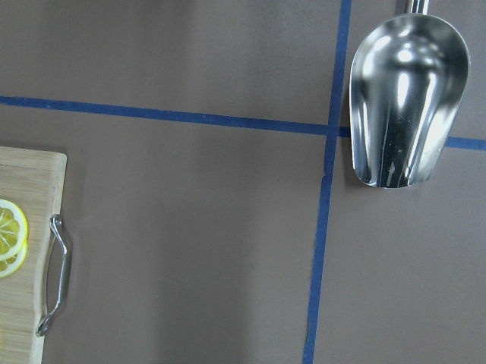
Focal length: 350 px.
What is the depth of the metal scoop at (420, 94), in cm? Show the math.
Real span ≈ 9.2 cm
Edges: (349, 94), (462, 94)
Span in the image = 462 - 349 = 113 px
Depth = focal length × real span / span in the image = 350 × 9.2 / 113 = 28.5 cm
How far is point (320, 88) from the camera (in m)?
0.339
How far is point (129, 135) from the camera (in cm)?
35.2
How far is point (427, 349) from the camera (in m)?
0.323
